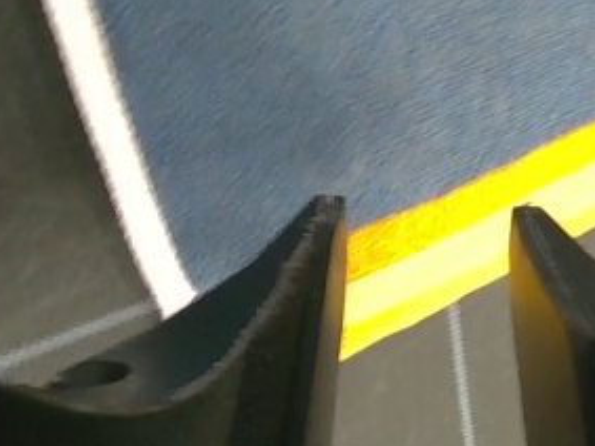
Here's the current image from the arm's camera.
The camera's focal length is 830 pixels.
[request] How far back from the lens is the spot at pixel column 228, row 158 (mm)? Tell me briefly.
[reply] 171 mm from the camera.
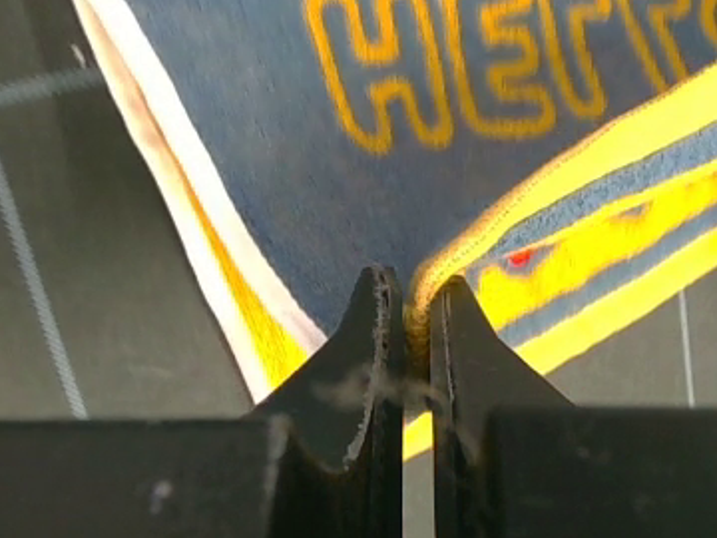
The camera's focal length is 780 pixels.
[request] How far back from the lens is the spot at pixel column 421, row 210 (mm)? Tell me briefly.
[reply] 224 mm from the camera.
